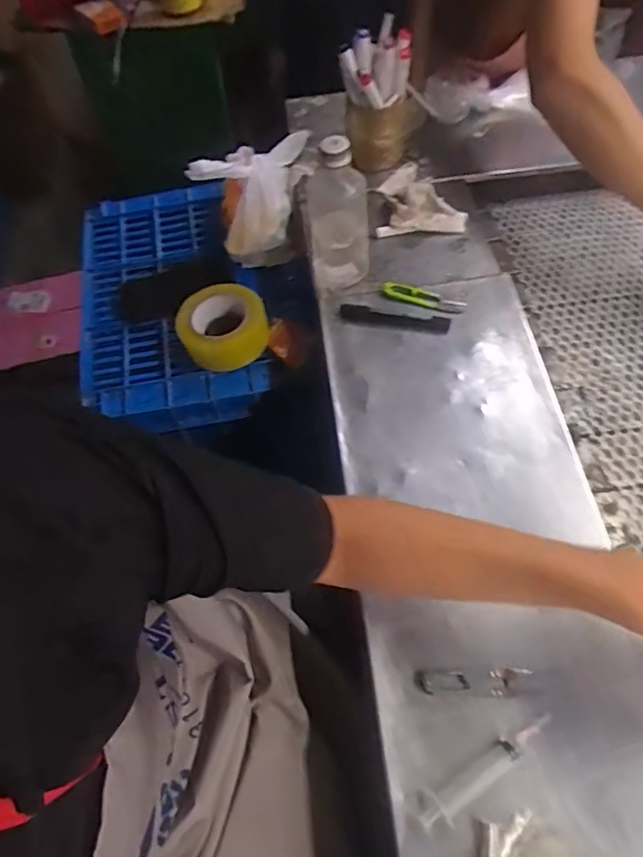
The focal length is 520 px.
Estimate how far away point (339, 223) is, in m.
0.58
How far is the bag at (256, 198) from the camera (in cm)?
79.4
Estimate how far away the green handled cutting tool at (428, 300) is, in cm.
65.6
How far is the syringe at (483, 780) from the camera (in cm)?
42.3
